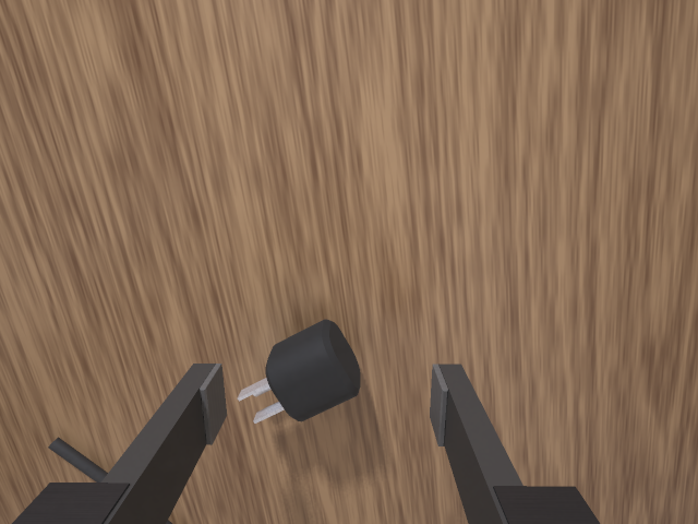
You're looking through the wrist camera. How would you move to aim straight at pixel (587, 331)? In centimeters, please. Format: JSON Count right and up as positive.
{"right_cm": 11.8, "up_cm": 0.3}
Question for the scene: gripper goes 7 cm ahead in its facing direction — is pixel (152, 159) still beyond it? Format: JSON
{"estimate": false}
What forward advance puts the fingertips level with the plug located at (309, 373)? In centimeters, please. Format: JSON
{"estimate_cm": 1.2}
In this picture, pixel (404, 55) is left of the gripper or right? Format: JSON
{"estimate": "right"}
